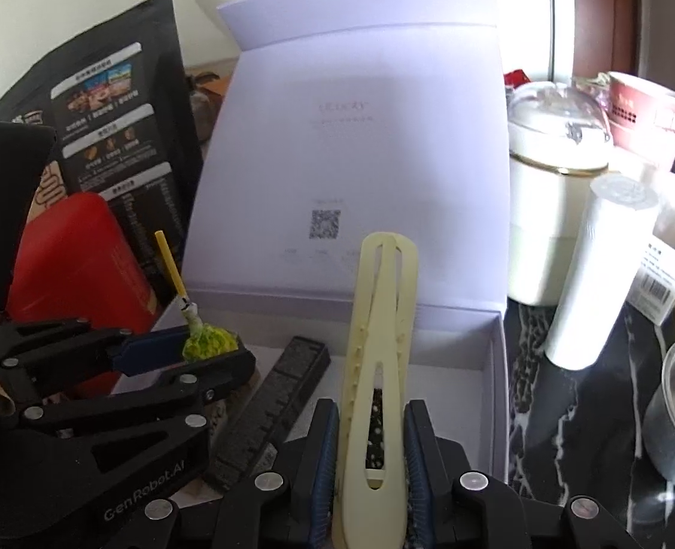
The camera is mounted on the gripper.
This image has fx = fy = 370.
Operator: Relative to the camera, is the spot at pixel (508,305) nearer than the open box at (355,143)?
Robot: No
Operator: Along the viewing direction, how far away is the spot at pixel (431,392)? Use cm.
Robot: I'd estimate 21.9 cm.
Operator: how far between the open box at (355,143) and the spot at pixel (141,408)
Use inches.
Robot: Roughly 7.8 in in a straight line.
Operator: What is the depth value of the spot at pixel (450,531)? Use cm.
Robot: The camera is 5.8 cm from the spot at pixel (450,531).
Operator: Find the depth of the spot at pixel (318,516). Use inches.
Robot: The depth is 2.7 in.
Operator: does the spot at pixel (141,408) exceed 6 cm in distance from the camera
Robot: Yes
